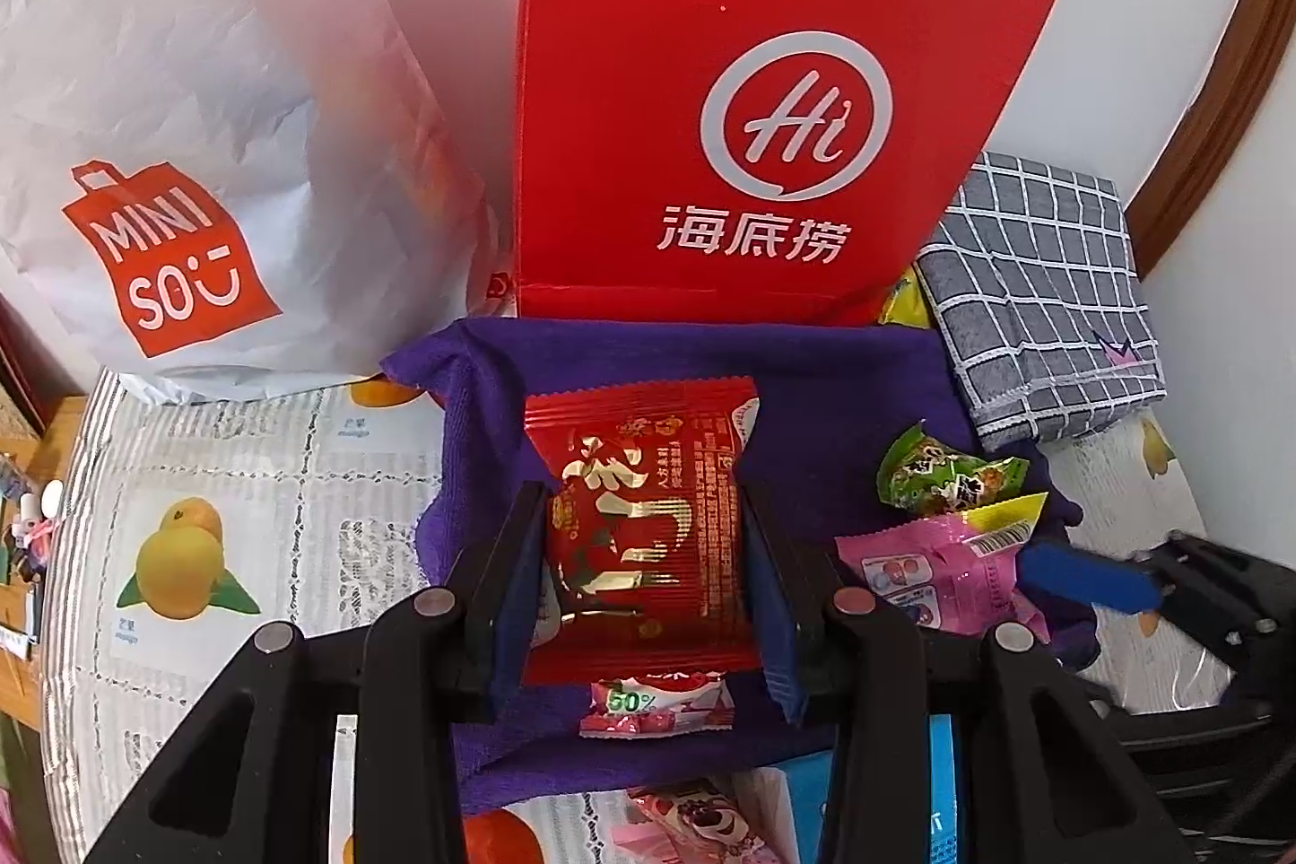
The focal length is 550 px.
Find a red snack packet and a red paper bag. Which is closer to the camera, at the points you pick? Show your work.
Red snack packet: at (643, 524), depth ≈ 10.4 cm
Red paper bag: at (769, 93), depth ≈ 19.3 cm
Depths: 10.4 < 19.3
Closer to the camera: red snack packet
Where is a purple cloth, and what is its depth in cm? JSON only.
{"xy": [831, 380], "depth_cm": 31.7}
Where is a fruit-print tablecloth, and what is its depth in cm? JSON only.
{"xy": [204, 524], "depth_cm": 20.1}
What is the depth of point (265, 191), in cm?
15.2
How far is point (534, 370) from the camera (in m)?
0.27
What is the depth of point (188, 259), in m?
0.17
